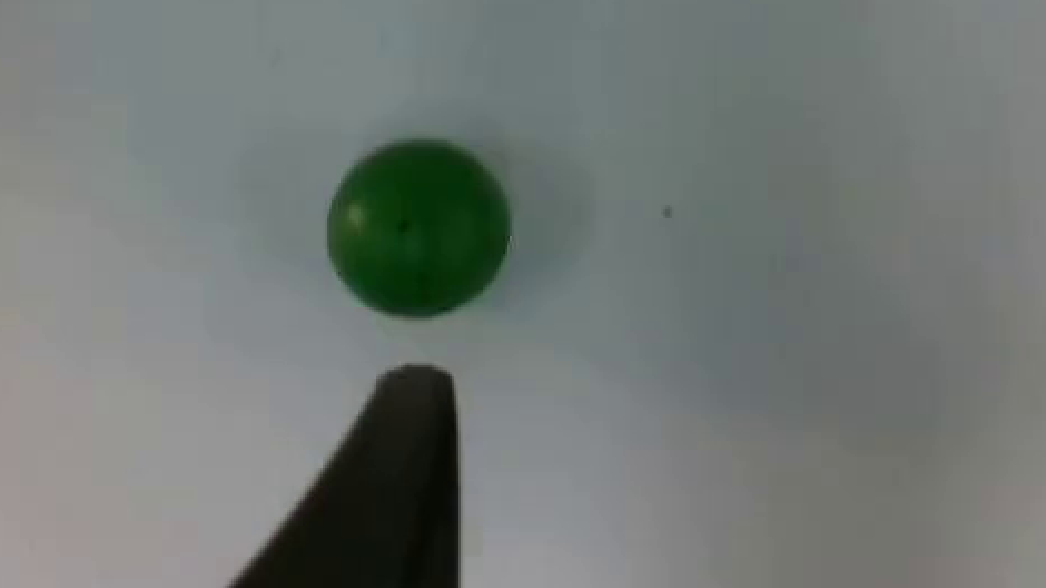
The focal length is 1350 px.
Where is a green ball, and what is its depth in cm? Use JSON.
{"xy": [417, 223], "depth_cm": 31.8}
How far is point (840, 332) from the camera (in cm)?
34.2
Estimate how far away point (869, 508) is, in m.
0.33
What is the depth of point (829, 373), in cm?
34.0
